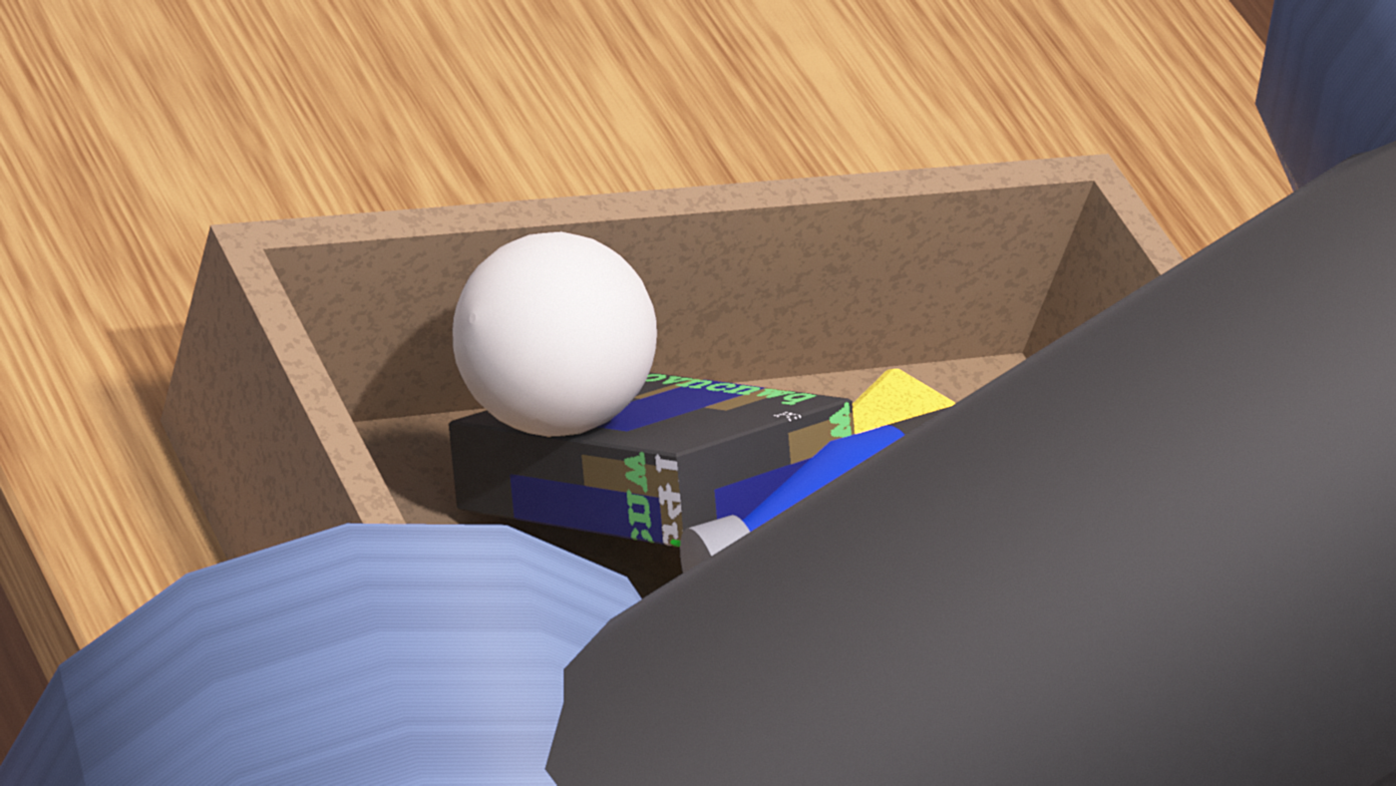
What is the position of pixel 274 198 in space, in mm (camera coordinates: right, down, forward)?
(-131, -60, 1381)

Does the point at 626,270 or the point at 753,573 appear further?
the point at 626,270

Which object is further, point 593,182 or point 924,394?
point 593,182

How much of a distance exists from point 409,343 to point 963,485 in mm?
698

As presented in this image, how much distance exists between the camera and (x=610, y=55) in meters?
1.484

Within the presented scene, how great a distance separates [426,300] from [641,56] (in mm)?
228

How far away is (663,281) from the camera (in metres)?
1.323

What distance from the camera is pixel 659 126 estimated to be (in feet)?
4.797

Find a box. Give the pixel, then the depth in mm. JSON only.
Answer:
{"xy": [648, 459], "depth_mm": 1222}

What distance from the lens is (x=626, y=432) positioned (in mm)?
1244

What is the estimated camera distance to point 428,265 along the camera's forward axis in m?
1.276

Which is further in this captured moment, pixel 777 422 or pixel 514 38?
pixel 514 38

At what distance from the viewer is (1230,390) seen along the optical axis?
23.90 inches

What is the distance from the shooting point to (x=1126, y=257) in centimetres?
136.2

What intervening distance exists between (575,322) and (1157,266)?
218 millimetres

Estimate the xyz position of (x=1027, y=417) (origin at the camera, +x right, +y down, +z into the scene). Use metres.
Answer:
(0.045, 0.003, 0.615)

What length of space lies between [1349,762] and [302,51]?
2.864 feet

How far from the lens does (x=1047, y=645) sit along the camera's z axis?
594mm
